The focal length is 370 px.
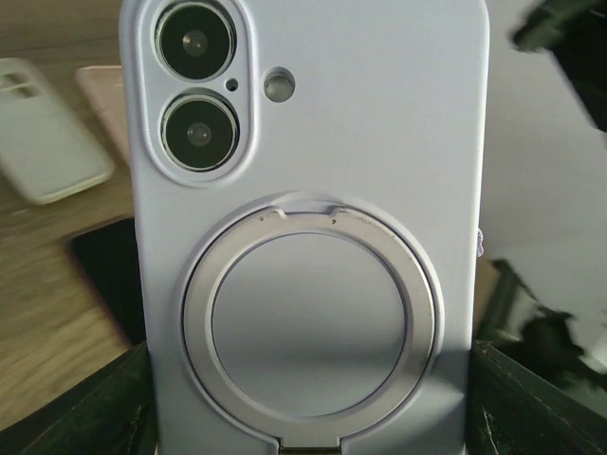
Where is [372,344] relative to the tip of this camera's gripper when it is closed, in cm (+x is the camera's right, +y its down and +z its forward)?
(1.4, -0.9, -1.1)

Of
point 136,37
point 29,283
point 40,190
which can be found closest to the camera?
point 136,37

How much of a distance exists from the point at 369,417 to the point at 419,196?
51mm

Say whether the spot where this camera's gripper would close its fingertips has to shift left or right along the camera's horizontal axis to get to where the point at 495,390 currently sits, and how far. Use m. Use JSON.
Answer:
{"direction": "right", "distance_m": 0.035}

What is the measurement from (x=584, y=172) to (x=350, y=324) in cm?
76.3

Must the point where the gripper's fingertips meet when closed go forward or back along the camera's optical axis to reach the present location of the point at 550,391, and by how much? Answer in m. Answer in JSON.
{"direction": "back", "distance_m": 0.032}

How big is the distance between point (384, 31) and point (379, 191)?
32 mm

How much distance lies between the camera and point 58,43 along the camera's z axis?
41.5cm

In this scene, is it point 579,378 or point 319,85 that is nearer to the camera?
point 319,85

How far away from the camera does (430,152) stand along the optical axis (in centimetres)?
7.8

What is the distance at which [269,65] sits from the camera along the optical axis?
2.98 inches

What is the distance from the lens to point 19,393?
0.257m

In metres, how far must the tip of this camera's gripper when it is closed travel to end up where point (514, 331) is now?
0.713

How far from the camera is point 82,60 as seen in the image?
0.422m

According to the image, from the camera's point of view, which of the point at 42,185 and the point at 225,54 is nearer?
the point at 225,54

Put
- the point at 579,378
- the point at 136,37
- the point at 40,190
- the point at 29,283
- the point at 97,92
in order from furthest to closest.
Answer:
the point at 579,378 → the point at 97,92 → the point at 40,190 → the point at 29,283 → the point at 136,37

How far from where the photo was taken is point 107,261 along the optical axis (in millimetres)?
330

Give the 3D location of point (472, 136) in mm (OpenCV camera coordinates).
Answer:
(35, -20, 78)

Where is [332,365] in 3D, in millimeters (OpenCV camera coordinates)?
(6, 30, 84)

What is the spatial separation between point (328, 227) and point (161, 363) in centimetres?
4.7

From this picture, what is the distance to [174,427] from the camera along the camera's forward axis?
3.24 inches

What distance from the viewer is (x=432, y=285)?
82 millimetres

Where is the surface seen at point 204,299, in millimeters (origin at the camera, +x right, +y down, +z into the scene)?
(-23, 15, 81)

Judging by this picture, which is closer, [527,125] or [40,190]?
[40,190]

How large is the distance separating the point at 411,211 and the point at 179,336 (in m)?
0.058

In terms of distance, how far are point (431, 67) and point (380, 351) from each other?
0.062 metres

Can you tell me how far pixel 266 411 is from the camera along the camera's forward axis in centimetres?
8.4
